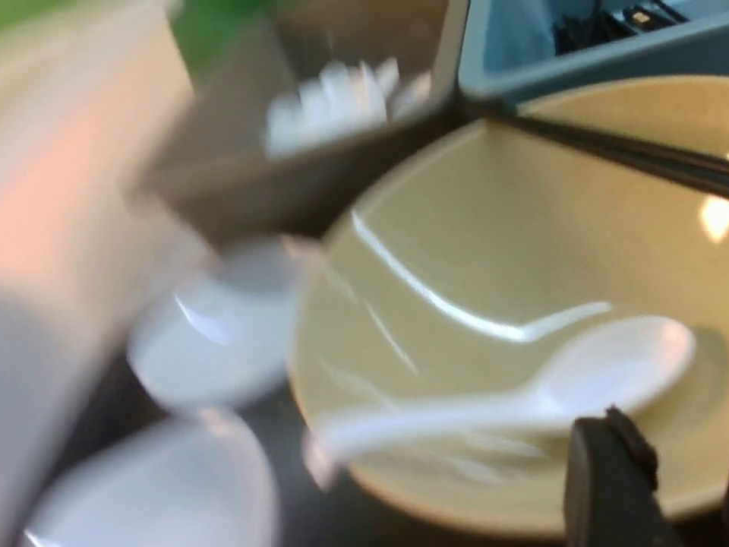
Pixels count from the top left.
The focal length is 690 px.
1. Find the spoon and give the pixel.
(586, 380)
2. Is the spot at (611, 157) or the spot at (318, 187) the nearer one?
the spot at (611, 157)
